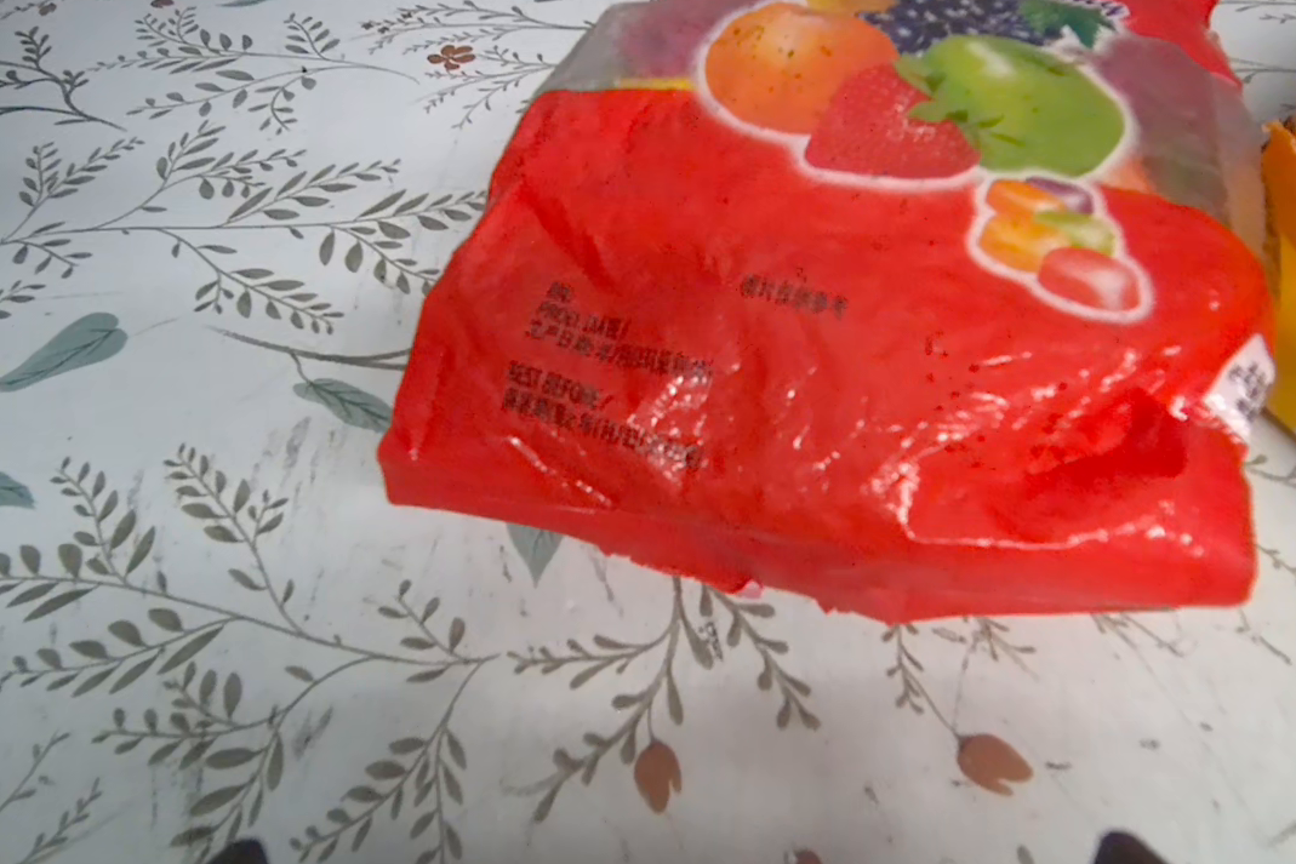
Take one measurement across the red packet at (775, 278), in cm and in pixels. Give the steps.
Actual size ~ 13.1 cm
Edges: (443, 276), (1267, 283)
Size in the image = sqrt((1267 - 443)**2 + (283 - 276)**2) = 824 px
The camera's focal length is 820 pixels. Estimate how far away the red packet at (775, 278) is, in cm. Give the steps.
Depth = focal length * actual size / size in the image = 820 * 13.1 / 824 = 13.0 cm
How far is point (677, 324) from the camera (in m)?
0.125
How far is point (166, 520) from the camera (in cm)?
17.5
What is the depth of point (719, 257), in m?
0.127
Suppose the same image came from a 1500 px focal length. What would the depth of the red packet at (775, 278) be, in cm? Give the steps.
Depth = focal length * actual size / size in the image = 1500 * 13.1 / 824 = 23.8 cm
